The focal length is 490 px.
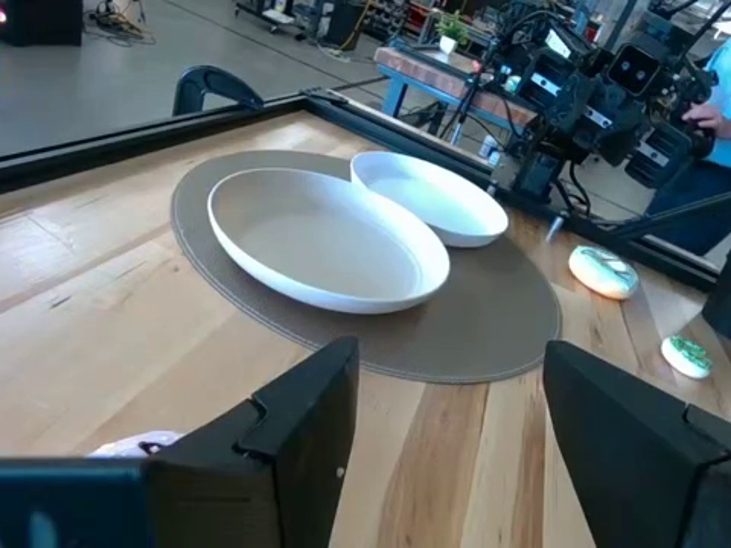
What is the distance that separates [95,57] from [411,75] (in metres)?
2.537

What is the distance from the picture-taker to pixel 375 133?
77.0 centimetres

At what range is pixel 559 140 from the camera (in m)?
0.660

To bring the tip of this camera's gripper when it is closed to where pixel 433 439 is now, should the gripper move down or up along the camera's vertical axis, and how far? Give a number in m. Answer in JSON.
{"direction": "down", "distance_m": 0.080}

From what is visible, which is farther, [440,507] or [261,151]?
[261,151]

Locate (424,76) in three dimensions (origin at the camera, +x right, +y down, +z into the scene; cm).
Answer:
(22.2, -73.4, 182.5)

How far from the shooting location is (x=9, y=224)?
0.346 m

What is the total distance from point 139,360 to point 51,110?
2830mm

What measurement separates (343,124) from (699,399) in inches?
23.72

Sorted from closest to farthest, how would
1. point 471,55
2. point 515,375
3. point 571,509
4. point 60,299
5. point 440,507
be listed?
point 440,507 → point 571,509 → point 60,299 → point 515,375 → point 471,55

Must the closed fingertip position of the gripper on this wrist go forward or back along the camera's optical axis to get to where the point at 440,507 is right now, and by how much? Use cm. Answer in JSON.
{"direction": "forward", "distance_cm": 14.9}

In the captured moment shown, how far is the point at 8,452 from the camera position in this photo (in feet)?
0.737

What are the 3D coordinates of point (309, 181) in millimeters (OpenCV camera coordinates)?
(-51, -87, 473)

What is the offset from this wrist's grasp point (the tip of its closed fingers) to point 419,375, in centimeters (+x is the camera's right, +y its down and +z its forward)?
(1.6, 5.0, 23.2)

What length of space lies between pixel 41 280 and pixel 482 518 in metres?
0.289

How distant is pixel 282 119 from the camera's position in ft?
2.319

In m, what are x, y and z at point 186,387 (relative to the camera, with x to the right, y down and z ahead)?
(-0.096, 0.062, 0.278)

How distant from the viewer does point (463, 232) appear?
0.548 m

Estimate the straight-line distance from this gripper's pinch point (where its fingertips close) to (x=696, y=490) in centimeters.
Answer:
5.6

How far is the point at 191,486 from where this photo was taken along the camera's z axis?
0.040 meters

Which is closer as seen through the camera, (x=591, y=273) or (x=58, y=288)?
(x=58, y=288)

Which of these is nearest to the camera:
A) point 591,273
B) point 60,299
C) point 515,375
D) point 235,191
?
point 60,299

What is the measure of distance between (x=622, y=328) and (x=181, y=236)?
0.431 metres

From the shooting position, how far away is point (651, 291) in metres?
0.611

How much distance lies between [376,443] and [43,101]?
300.6 centimetres

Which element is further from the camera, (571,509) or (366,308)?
(366,308)

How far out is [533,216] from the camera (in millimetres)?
703
